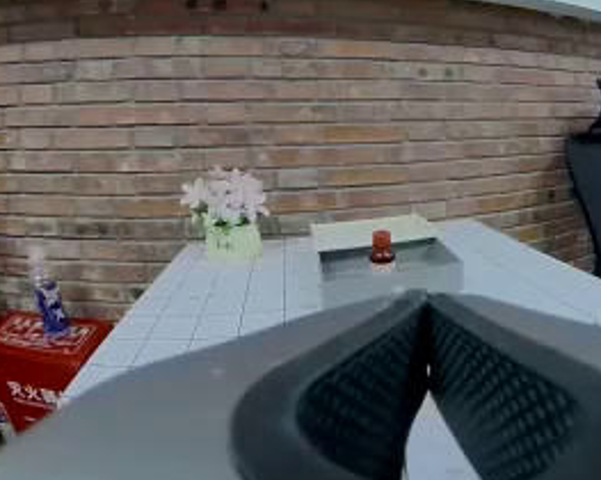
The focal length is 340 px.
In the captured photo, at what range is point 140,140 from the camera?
90.3 centimetres

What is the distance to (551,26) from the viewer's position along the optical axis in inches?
30.88

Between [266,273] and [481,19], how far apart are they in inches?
36.75

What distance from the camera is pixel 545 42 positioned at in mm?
804

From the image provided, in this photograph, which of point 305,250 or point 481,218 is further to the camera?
point 481,218

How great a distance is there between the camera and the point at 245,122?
2.919 feet

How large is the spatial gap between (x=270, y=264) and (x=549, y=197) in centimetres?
91.4

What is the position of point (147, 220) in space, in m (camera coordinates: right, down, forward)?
(-0.411, -0.037, 0.966)

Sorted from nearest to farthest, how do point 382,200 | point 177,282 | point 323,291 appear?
point 323,291 → point 177,282 → point 382,200

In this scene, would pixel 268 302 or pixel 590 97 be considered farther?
pixel 590 97

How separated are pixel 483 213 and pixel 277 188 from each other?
622 mm

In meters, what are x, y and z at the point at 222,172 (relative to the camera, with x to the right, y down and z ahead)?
(-0.189, -0.154, 0.849)

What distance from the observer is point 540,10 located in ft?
2.38

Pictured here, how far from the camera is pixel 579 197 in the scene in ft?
2.72

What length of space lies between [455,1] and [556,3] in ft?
1.08

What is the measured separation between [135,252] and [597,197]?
1.36 m

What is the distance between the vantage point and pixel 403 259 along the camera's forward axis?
696mm

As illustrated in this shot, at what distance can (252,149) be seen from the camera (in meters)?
0.91

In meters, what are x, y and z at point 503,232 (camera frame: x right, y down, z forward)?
(0.637, 0.006, 0.995)

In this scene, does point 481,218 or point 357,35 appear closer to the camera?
point 357,35

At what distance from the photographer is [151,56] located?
2.749 feet

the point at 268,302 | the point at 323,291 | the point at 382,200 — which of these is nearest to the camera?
the point at 323,291

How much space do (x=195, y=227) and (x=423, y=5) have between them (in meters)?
0.90
